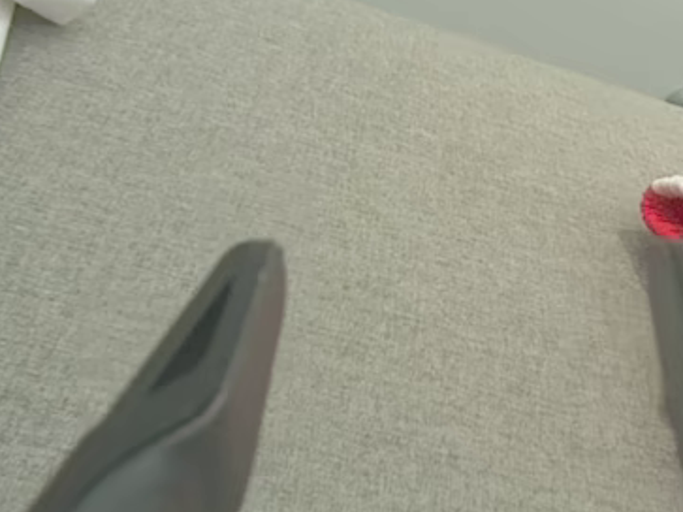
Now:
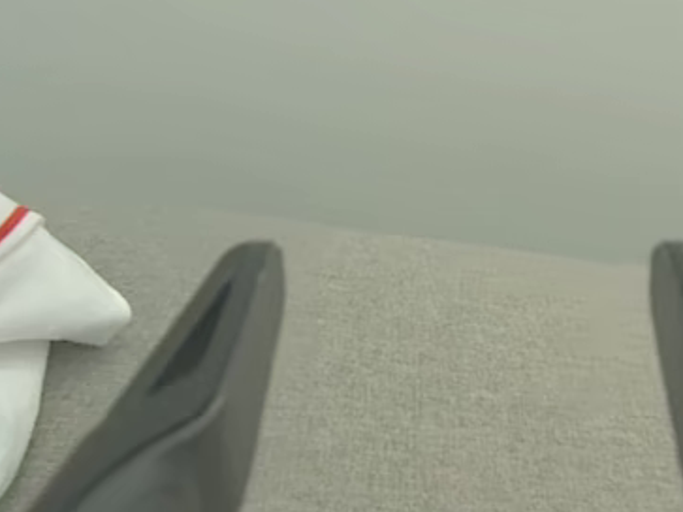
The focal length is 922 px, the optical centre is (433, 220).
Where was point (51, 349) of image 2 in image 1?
[15, 12]
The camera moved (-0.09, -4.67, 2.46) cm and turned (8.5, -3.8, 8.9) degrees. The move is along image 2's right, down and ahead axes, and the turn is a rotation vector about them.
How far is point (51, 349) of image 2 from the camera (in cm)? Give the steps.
Same point in image 1: (15, 12)
Lens distortion: small
With the camera's turn undone = (15, 12) rotated by (-8.5, 3.8, -8.9) degrees = (77, 214)
Shift in y = 214 - 349 = -135 px
Pixels from centre = 214 - 220 = -6 px
Depth = (focal length * move down - pixels from centre * move ahead) / shift = (922 * (-4.67) - (-6) * 2.46) / (-135) = (-4305.74 - (-14.76)) / (-135) = -4290.98 / (-135) = 31.8 cm
